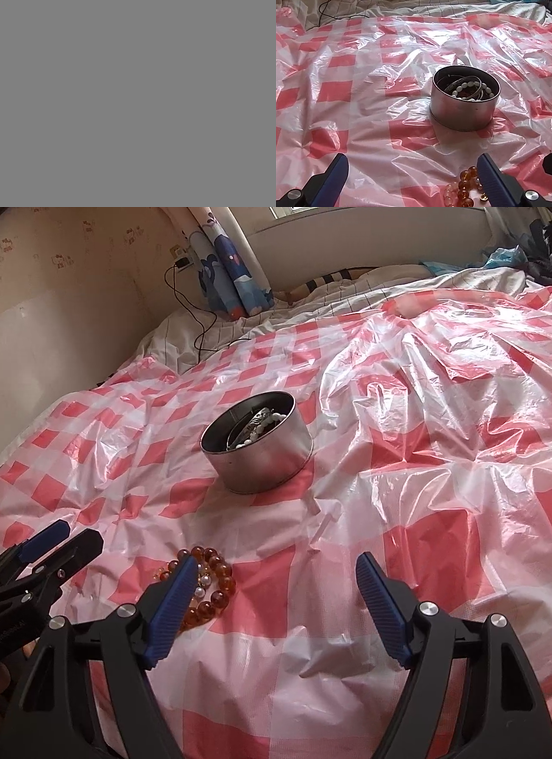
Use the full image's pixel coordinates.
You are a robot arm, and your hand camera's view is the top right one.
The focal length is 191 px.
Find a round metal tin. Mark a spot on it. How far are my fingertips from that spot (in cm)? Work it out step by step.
Where the fingertips would meet: at (410, 155), depth ≈ 13.1 cm
Round metal tin: at (460, 112), depth ≈ 23.2 cm
Forward = object depth - fingertip depth = 23.2 - 13.1 = 10.1 cm
Right of the fingertips ≈ 6.2 cm
Down from the fingertips ≈ -2.6 cm
Straight-line distance = √(forward² + right² + down²) = √(10.1² + 6.2² + (-2.6)²) = 12.1 cm
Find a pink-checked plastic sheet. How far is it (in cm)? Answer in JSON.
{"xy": [289, 96], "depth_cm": 29.1}
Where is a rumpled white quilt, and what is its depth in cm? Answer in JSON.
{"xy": [413, 3], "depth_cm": 82.5}
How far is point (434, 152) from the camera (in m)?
0.21
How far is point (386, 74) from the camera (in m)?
0.34
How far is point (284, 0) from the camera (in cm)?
56.7
